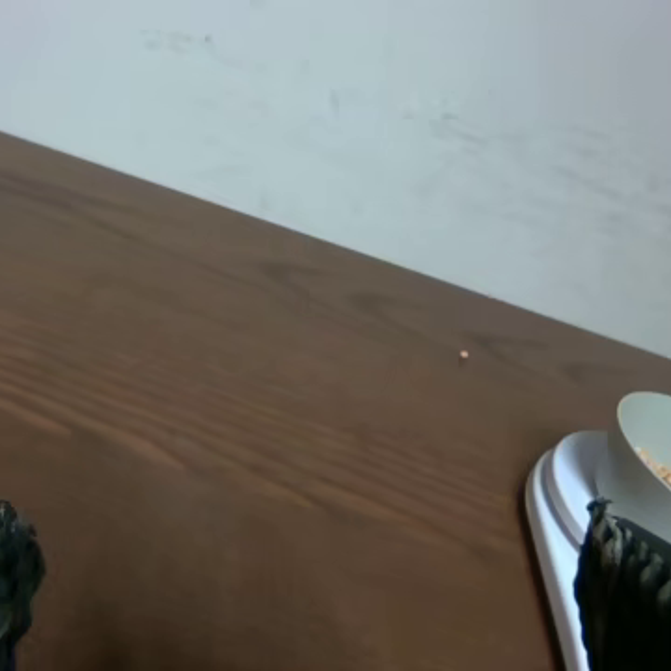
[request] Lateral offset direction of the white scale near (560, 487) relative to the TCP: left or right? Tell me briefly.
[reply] The answer is right.
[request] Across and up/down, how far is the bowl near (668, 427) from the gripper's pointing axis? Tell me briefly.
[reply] The gripper should go 21.9 cm right and 14.2 cm down.
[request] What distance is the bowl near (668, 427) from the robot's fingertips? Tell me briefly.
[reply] 35.4 cm, roughly.
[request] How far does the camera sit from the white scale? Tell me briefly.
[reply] Around 33.7 cm.
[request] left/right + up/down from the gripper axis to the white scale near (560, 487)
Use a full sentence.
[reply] It's 13.8 cm right and 15.2 cm down in the gripper's frame.
